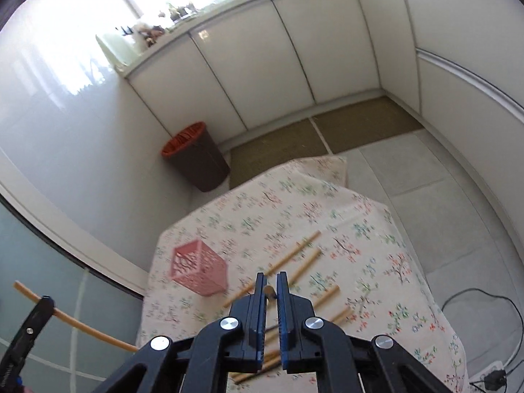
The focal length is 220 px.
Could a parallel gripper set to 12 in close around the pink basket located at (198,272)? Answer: Yes.
